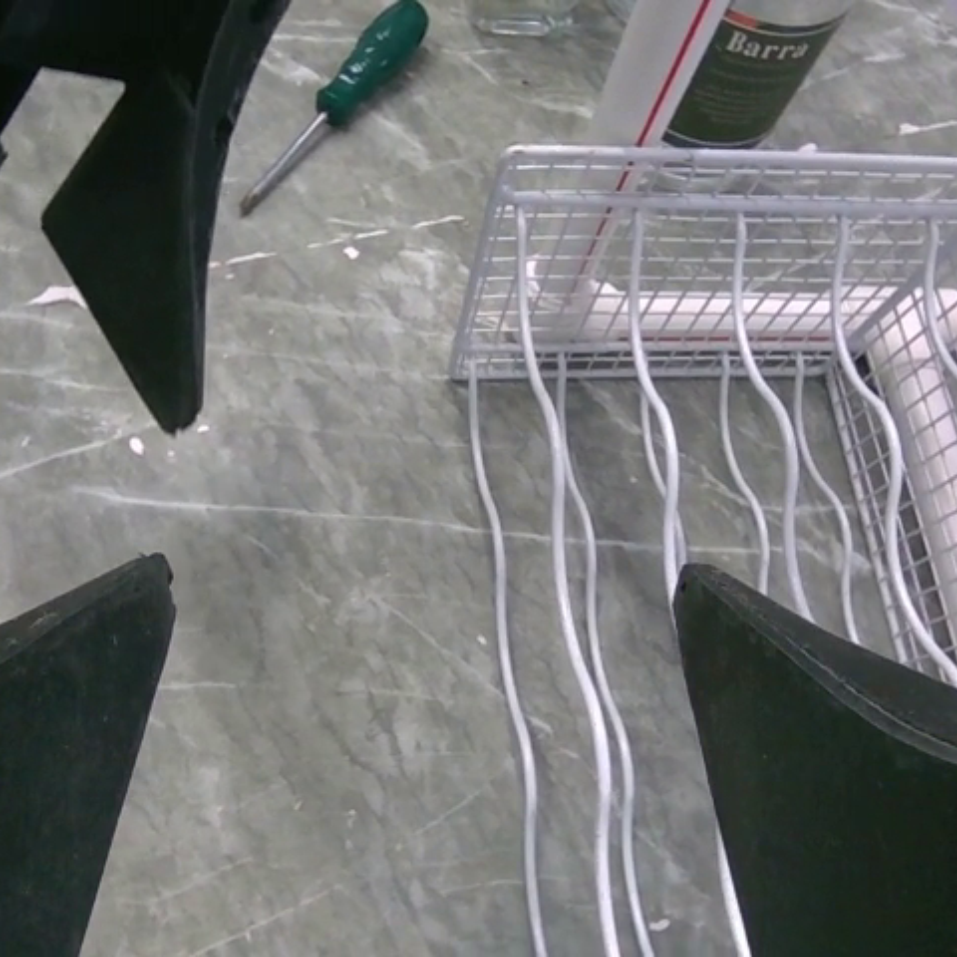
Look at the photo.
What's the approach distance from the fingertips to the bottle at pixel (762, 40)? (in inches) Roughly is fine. Around 12in
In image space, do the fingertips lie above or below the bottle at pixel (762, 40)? Below
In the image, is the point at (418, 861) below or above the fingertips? Below
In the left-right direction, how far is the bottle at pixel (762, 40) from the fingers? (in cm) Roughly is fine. 14cm to the right
